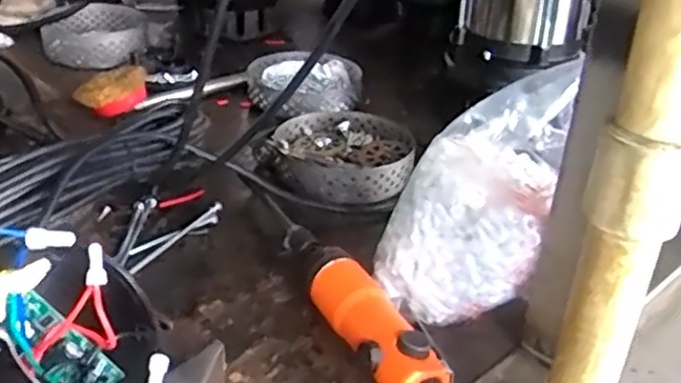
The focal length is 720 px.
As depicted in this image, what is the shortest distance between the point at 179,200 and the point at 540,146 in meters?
0.315

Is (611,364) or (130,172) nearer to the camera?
(611,364)

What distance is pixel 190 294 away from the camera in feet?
1.729

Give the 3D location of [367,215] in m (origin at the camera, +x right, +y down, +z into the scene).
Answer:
(0.023, 0.021, 0.625)

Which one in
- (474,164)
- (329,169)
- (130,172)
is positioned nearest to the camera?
(474,164)

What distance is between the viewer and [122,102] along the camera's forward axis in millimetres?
772

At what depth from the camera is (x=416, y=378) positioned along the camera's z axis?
41.2 cm

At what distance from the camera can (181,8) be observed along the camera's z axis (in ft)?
3.702

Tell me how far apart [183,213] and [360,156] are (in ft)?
0.571

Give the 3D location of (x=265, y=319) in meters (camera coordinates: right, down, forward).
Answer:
(-0.052, 0.089, 0.501)

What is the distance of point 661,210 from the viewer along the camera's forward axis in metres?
0.307

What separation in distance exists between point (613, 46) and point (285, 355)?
27.2 cm

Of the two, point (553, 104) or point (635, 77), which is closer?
point (635, 77)

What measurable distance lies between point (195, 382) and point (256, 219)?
23.8cm

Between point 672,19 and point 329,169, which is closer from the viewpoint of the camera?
point 672,19

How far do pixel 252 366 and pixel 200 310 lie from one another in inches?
2.80

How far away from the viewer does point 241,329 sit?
1.612 ft

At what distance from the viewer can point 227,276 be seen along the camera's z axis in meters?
0.542

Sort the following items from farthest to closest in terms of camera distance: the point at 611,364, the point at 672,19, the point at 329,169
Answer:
the point at 329,169
the point at 611,364
the point at 672,19

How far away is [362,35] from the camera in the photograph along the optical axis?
3.718ft

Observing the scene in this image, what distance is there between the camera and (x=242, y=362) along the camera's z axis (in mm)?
462

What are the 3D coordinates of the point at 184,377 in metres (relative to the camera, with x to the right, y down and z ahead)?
(-0.088, 0.104, 0.404)
